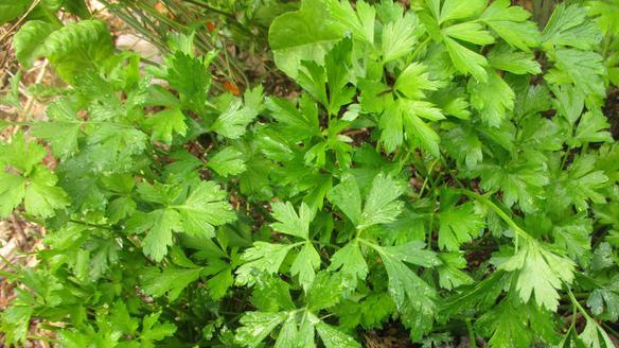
Quick one: is the serrated green leaf near (540, 273) under 7 cm wide?

Yes.

How far does the camera sit from the serrated green leaf near (540, 273)? In cm, please. Leave out the unit.

41.1

